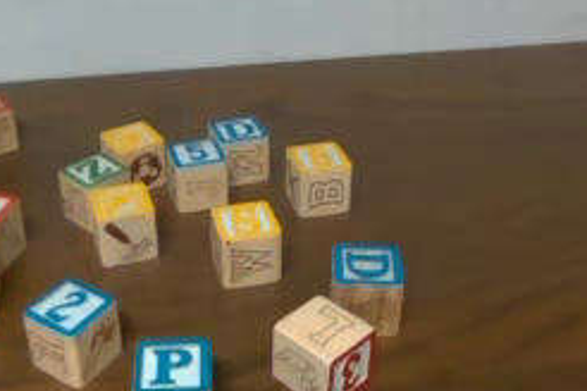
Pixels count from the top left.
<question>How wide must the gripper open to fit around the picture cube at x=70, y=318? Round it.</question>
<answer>approx. 2 inches</answer>
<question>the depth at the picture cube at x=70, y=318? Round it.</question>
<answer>approx. 13 inches</answer>
